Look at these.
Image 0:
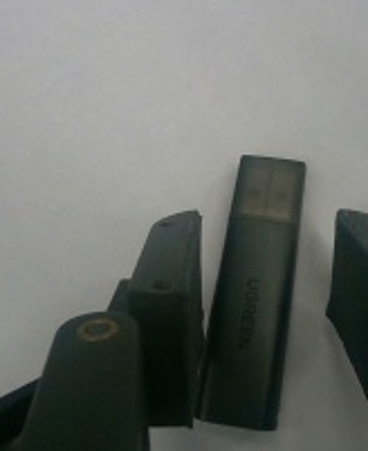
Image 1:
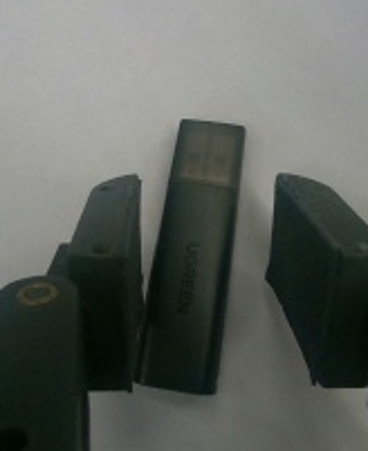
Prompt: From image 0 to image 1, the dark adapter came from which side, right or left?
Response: right

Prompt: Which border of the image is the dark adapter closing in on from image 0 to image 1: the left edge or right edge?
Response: left edge

